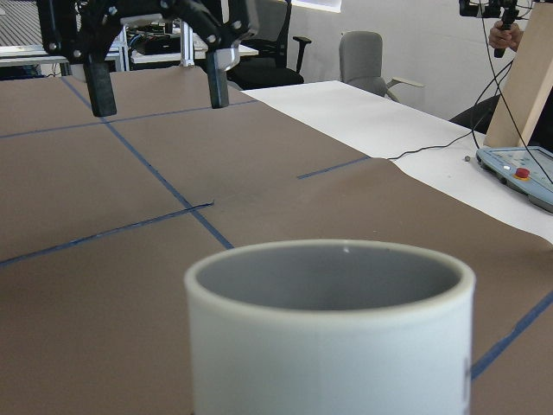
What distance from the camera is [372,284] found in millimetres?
147

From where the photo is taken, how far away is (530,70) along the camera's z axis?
1.06 m

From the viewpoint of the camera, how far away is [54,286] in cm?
43.9

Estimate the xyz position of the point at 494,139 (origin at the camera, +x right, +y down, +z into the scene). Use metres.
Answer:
(0.642, -0.197, 1.180)

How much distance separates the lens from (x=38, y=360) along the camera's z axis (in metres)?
0.36

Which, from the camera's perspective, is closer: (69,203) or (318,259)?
(318,259)

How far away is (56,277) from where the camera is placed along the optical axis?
45.1cm

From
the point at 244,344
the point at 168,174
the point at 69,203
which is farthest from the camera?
the point at 168,174

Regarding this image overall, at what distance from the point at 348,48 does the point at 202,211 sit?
1.76 meters

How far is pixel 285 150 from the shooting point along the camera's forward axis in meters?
0.81

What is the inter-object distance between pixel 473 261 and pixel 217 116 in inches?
25.48

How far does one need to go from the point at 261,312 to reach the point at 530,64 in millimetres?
1250

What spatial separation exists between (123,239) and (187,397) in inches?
9.72

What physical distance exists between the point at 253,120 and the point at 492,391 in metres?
0.74

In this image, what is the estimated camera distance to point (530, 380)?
385 millimetres

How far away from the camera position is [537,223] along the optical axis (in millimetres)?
837

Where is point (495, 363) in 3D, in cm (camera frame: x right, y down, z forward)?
(21.8, 15.8, 39.9)

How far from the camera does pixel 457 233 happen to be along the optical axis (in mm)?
598

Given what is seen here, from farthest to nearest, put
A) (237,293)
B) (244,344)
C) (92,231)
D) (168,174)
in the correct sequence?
(168,174), (92,231), (237,293), (244,344)

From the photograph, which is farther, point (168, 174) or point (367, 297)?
point (168, 174)

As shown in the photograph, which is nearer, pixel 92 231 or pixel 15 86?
pixel 92 231

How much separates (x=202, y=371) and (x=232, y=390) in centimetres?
1.0

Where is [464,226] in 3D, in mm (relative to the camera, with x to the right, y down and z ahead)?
(288, 31, 616)
